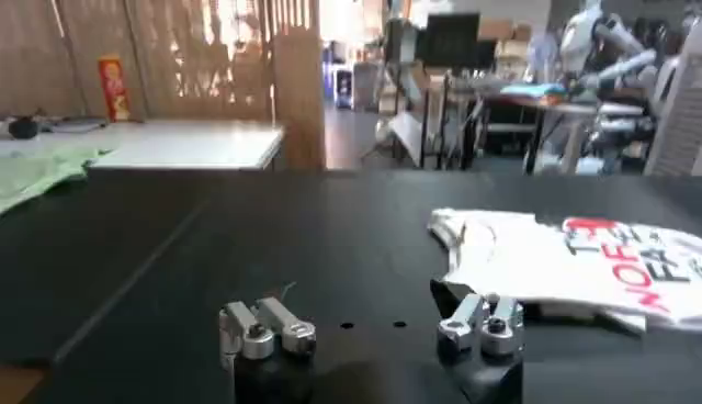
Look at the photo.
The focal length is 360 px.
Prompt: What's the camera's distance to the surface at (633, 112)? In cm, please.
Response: 165

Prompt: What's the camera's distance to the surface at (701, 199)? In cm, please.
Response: 64

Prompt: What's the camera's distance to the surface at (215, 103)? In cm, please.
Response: 134

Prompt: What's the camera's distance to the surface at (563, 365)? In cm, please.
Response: 30

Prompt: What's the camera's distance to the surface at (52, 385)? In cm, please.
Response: 27

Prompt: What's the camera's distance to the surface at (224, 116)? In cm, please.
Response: 134

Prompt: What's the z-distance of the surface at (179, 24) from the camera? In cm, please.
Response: 127

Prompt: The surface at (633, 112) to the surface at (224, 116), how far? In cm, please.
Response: 180

